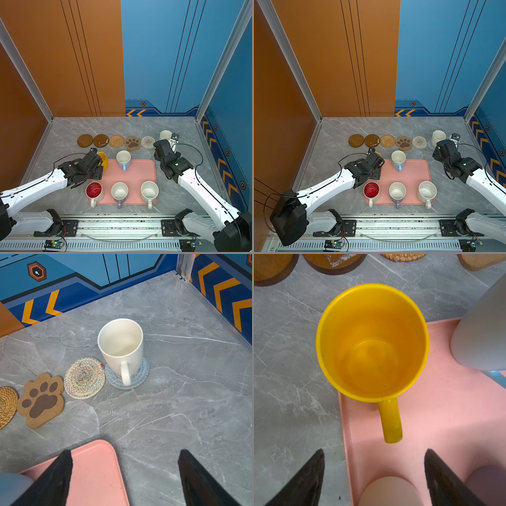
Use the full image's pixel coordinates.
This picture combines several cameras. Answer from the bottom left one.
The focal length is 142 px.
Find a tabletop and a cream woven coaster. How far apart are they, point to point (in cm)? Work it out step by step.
Tabletop: at (214, 407), depth ≈ 28.3 cm
Cream woven coaster: at (84, 378), depth ≈ 34.3 cm
Difference in the image plane ≈ 28.4 cm
Depth difference = 34.3 - 28.3 = 6.0 cm
Straight-line distance = √(difference in the image plane² + depth difference²) = √(28.4² + 6.0²) = 29.0 cm
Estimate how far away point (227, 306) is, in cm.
41.2
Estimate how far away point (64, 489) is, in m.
0.084
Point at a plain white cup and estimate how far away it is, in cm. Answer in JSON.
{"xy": [122, 346], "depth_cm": 30.7}
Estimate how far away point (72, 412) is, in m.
0.318
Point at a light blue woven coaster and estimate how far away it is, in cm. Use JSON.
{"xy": [140, 378], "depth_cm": 32.4}
